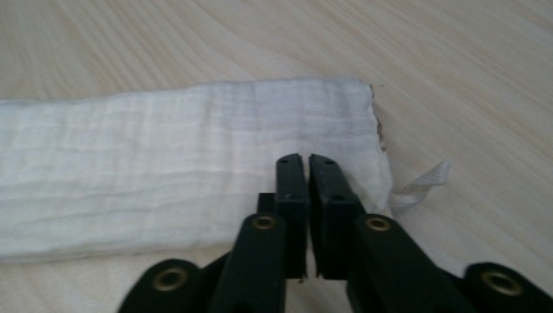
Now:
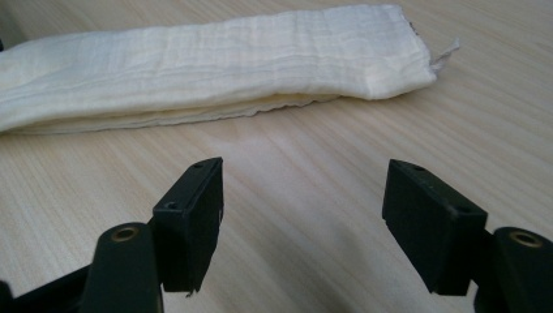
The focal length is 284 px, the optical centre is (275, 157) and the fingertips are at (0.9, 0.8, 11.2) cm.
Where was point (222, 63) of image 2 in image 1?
[87, 179]
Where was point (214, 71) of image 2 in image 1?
[70, 196]
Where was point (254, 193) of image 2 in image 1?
out of view
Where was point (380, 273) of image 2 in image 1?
out of view
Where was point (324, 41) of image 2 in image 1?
[246, 140]
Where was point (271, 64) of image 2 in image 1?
[155, 191]
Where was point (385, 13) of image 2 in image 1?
[345, 103]
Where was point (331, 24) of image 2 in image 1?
[263, 110]
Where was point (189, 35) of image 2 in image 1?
[48, 126]
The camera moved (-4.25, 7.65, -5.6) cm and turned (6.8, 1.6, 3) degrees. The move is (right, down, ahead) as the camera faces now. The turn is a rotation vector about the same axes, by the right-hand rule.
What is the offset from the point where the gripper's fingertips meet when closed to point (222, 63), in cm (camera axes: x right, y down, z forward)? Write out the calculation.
Match in image 1: (87, 179)
Lens distortion: small
With the camera's turn undone = (87, 179) rotated by (-6.8, -1.6, -3) degrees = (74, 225)
Shift in y = 225 − 63 = 162 px
Pixels from centre = 225 − 157 = 68 px
Depth = (focal length × move down − pixels from centre × move ahead) ÷ shift = (284 × 7.65 − 68 × (-5.6)) ÷ 162 = (2172.6 − (-380.8)) ÷ 162 = 2553.4 ÷ 162 = 15.8 cm
Right of the camera = (x − centre x) × depth ÷ focal length = (222 − 275) × 15.8 ÷ 284 = -2.9 cm
Down from the camera = (y − centre y) × depth ÷ focal length = (63 − 157) × 15.8 ÷ 284 = -5.2 cm
Offset = (right, down, depth) − fingertips = (-2.9, -5.2, 15.8) − (0.9, 0.8, 11.2) = (-3.8, -6.0, 4.6) cm
Would the fingertips close on that exact spot? no
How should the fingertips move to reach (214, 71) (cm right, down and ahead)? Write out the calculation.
Match in image 1: (70, 196)
Lens distortion: small
With the camera's turn undone = (70, 196) rotated by (-6.8, -1.6, -3) degrees = (55, 244)
Shift in y = 244 − 71 = 173 px
Pixels from centre = 244 − 157 = 87 px
Depth = (focal length × move down − pixels from centre × move ahead) ÷ shift = (284 × 7.65 − 87 × (-5.6)) ÷ 173 = (2172.6 − (-487.2)) ÷ 173 = 2659.8 ÷ 173 = 15.4 cm
Right of the camera = (x − centre x) × depth ÷ focal length = (214 − 275) × 15.4 ÷ 284 = -3.3 cm
Down from the camera = (y − centre y) × depth ÷ focal length = (71 − 157) × 15.4 ÷ 284 = -4.7 cm
Offset = (right, down, depth) − fingertips = (-3.3, -4.7, 15.4) − (0.9, 0.8, 11.2) = (-4.2, -5.5, 4.2) cm
Would the fingertips close on that exact spot? no
